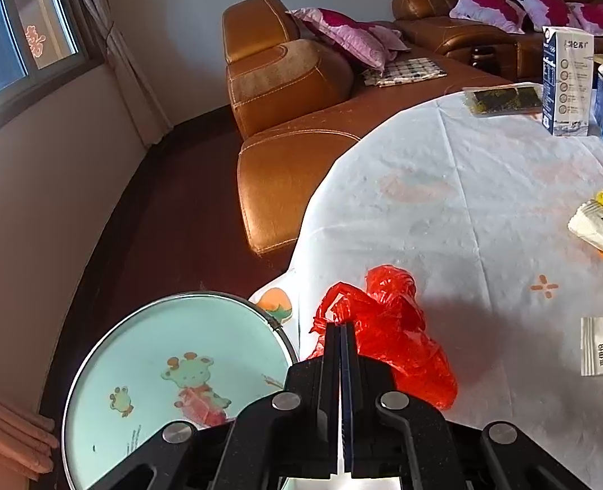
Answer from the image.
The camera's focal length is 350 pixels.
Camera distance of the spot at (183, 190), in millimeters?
Estimated at 1946 millimeters.
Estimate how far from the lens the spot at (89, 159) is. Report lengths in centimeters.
Around 161.1 centimeters.
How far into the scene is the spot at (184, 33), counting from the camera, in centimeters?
Approximately 210.2 centimeters.
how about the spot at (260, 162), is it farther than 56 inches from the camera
No
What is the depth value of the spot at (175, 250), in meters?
1.536 meters, roughly.
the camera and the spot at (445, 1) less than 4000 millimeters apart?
Yes
